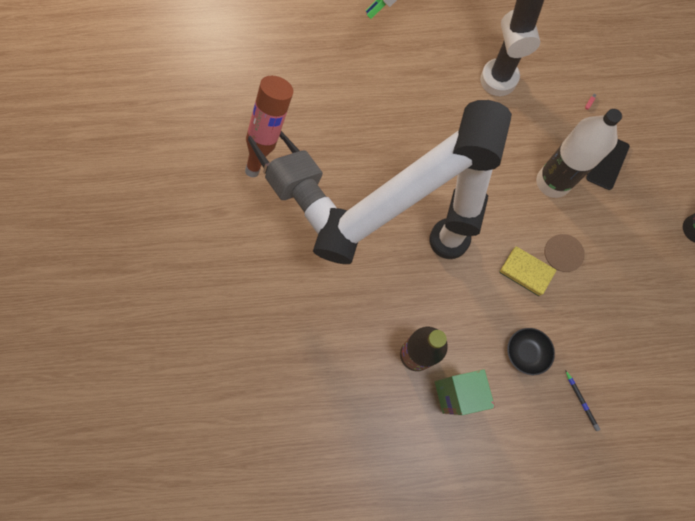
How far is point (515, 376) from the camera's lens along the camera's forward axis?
118.8 centimetres

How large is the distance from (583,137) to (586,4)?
62.6cm

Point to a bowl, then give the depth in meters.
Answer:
[531,351], 1.199 meters

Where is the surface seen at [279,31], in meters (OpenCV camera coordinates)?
(-0.188, -0.628, 1.437)

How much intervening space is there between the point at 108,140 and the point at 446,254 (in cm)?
90.4

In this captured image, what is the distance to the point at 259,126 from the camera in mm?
963

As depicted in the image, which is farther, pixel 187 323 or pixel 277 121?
pixel 187 323

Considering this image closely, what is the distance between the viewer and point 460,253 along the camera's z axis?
4.041 ft

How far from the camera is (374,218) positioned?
881 millimetres

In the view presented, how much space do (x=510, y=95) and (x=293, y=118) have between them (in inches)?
22.56

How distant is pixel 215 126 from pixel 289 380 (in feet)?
2.227

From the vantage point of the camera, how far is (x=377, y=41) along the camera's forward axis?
1.428 m

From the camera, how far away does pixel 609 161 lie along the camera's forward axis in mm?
1322

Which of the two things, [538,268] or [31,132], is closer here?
[538,268]

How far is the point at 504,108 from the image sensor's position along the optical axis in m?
0.781

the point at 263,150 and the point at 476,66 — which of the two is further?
the point at 476,66

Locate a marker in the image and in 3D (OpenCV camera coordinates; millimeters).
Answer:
(583, 402), at (522, 315, 1162)

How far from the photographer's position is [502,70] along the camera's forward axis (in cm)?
131.1

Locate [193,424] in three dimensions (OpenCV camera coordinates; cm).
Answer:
(-34.1, 36.3, 116.2)
